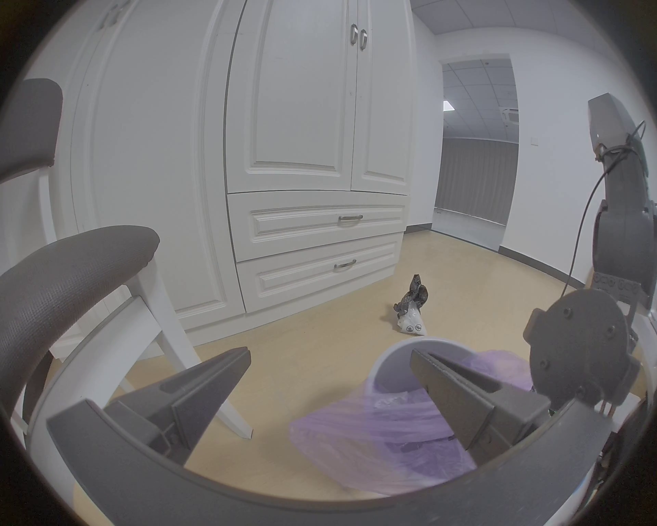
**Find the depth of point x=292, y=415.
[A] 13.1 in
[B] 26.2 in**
A

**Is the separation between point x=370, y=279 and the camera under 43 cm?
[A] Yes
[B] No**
B

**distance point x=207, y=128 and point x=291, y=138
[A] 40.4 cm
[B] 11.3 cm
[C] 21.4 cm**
C

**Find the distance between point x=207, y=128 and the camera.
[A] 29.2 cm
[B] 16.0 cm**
A

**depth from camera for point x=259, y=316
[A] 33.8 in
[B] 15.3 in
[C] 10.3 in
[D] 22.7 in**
D

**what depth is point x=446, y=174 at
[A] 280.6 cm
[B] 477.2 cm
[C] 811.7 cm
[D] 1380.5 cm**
B

